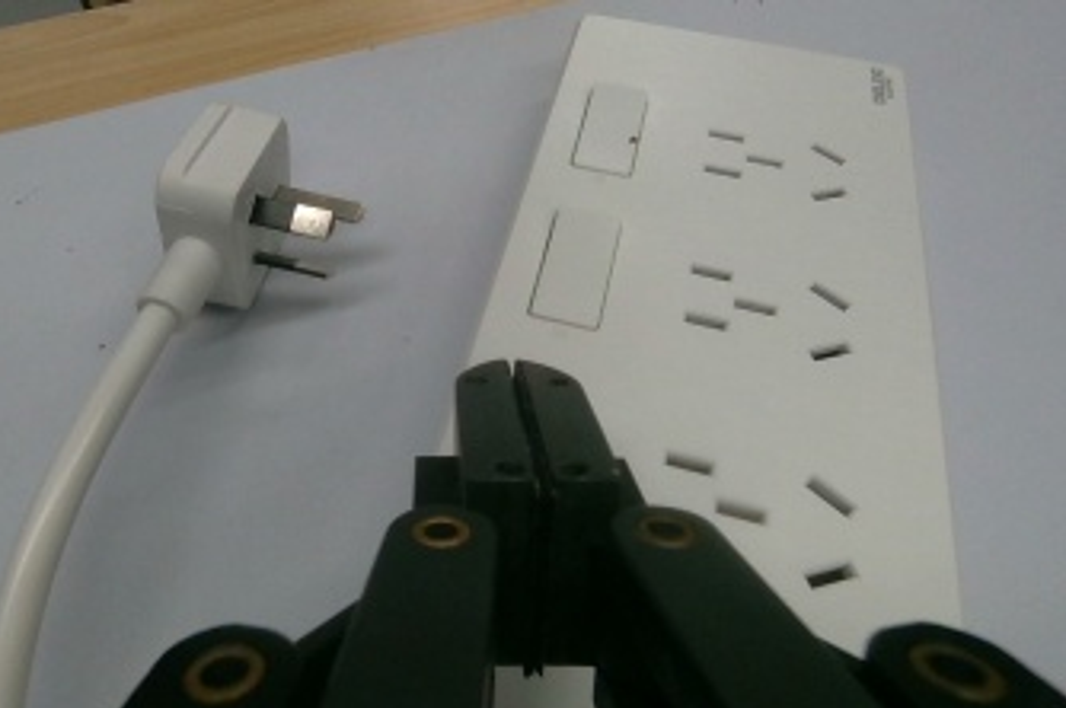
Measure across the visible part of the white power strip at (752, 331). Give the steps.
Physical size ≈ 9.0 cm
Opposite edges: (477, 361), (928, 313)
Size in the image = √((928 − 477)² + (361 − 313)²) = 454 px
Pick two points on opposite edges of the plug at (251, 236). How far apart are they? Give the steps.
Physical size ≈ 3.7 cm
Opposite edges: (159, 178), (313, 275)
Size in the image = √((313 − 159)² + (275 − 178)²) = 182 px
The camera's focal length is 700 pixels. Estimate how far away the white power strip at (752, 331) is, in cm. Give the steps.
Depth = focal length × physical size / size in the image = 700 × 9.0 / 454 = 13.9 cm
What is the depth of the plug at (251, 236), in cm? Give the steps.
Depth = focal length × physical size / size in the image = 700 × 3.7 / 182 = 14.2 cm
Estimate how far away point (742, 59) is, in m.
0.178
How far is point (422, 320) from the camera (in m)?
0.164
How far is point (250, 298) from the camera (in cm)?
15.9
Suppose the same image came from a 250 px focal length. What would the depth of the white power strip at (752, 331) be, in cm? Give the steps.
Depth = focal length × physical size / size in the image = 250 × 9.0 / 454 = 5.0 cm
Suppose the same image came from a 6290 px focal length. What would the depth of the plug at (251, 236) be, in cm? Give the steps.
Depth = focal length × physical size / size in the image = 6290 × 3.7 / 182 = 127.9 cm
